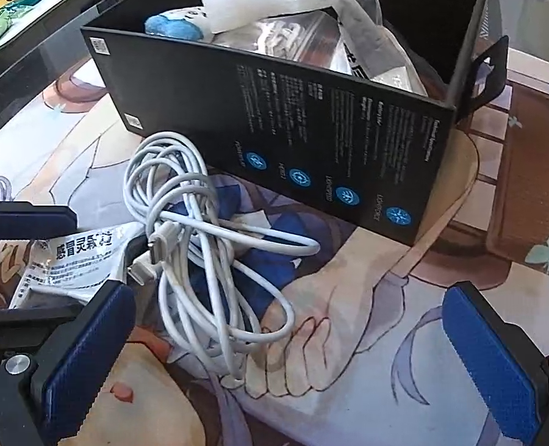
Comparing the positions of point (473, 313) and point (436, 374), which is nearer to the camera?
point (473, 313)

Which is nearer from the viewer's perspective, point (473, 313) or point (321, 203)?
point (473, 313)

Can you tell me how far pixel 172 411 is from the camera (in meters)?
0.123

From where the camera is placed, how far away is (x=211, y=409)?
12.3 centimetres

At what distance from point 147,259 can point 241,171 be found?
6.4 centimetres

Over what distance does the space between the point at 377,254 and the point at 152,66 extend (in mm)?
124

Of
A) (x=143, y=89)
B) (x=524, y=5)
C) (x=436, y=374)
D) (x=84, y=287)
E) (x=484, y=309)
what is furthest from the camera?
(x=524, y=5)

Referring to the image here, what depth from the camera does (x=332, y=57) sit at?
151 mm

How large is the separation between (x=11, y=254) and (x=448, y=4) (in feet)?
0.891

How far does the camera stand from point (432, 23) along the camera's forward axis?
16.8 cm

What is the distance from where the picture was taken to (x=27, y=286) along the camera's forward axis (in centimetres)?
14.3

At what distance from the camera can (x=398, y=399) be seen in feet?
0.383

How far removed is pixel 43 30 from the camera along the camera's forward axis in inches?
27.74

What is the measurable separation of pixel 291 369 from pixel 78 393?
7.6 cm

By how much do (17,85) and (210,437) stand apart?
0.365 m

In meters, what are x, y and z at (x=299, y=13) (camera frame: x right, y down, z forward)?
(0.012, -0.100, 0.160)

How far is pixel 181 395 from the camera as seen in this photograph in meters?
0.127

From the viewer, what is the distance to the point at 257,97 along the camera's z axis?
0.414ft

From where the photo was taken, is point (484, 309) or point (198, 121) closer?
point (484, 309)

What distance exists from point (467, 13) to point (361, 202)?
11.9 centimetres

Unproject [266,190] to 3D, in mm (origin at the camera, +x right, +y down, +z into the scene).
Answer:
(-4, -15, 175)

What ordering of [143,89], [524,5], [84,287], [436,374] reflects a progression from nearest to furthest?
1. [436,374]
2. [84,287]
3. [143,89]
4. [524,5]

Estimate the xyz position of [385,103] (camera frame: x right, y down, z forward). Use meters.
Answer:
(0.032, -0.033, 0.099)
